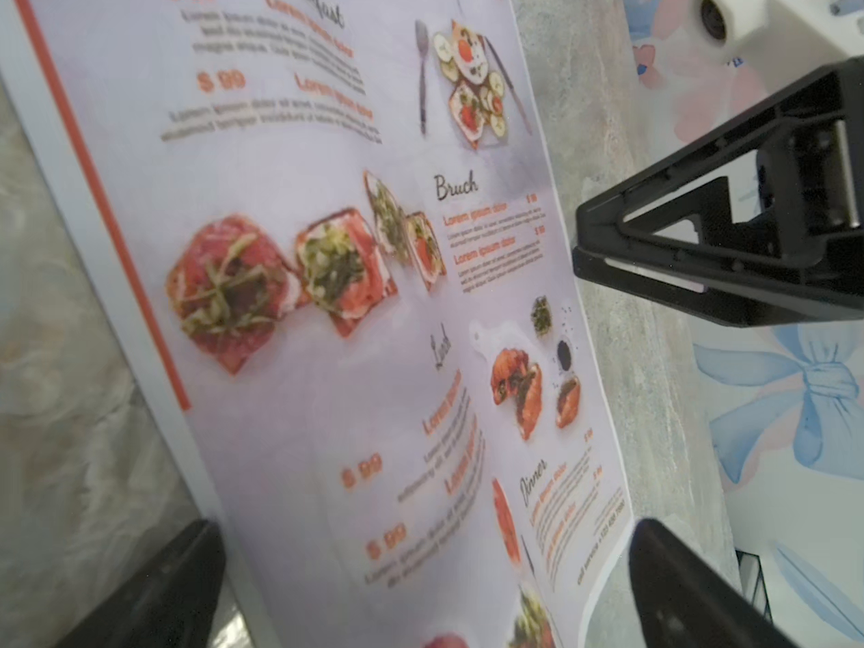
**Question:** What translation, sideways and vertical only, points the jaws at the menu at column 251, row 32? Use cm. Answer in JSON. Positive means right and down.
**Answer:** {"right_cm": -4.6, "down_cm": -8.8}

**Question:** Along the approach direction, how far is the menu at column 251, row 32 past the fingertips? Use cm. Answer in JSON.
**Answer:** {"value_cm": 7.3}

